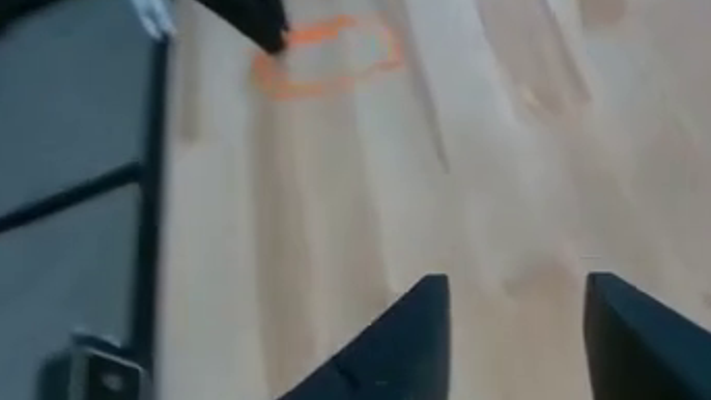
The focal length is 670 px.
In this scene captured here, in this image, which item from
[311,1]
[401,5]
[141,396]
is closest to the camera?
[141,396]

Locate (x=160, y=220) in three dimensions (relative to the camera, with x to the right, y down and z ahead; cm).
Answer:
(-12.0, 1.3, 45.3)

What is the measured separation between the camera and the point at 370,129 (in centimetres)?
41.6

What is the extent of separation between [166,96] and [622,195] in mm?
342

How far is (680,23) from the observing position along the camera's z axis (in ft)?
1.168

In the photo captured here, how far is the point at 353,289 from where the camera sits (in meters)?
0.362

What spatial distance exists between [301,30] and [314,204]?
15.4 centimetres

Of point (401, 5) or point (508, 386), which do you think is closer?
point (508, 386)

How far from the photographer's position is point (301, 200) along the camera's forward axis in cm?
41.0

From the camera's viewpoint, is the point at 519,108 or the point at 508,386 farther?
the point at 519,108

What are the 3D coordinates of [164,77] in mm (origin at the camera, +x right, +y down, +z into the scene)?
(-139, -92, 534)

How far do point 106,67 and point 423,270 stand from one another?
35.9 centimetres

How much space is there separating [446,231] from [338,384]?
0.950 feet

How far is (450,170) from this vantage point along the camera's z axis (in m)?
0.374

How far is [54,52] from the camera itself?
2.084 feet

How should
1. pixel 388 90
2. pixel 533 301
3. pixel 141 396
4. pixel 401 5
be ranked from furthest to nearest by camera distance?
pixel 401 5, pixel 388 90, pixel 141 396, pixel 533 301

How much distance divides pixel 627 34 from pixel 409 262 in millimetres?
181

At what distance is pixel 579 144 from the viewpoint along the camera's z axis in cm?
34.6

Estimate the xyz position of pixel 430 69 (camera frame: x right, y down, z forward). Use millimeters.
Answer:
(48, -82, 421)

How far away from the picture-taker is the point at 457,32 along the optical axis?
1.401 feet

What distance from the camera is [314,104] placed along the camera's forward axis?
44.8cm

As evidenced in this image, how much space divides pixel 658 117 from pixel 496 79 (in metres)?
0.099
